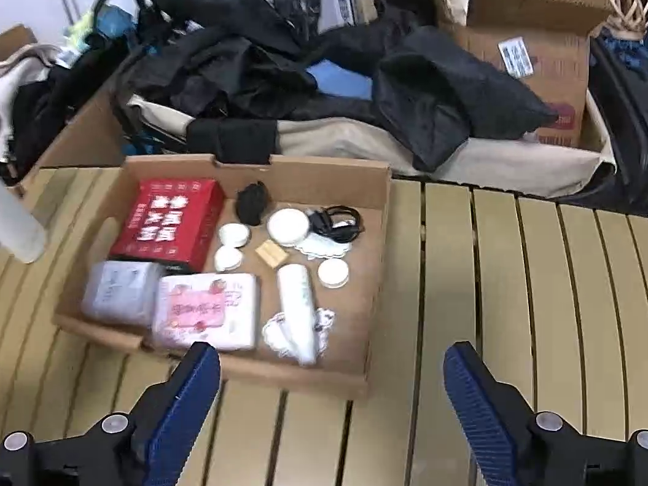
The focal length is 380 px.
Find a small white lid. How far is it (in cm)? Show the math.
Pixel: (288, 225)
Edge pixels: (274, 212), (302, 240)
Apparent size = √((302 - 274)² + (240 - 212)²) = 40 px
Physical size ≈ 4.2 cm
Depth = focal length · physical size / apparent size = 380 · 4.2 / 40 = 39.9 cm
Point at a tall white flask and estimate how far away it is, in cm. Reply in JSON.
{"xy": [8, 233], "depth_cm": 36.2}
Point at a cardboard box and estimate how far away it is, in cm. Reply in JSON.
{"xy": [295, 180], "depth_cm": 39.2}
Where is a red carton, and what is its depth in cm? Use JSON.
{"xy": [169, 227], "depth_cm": 38.1}
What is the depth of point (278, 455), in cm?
29.1
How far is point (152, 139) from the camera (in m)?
0.581
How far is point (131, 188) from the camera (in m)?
0.412
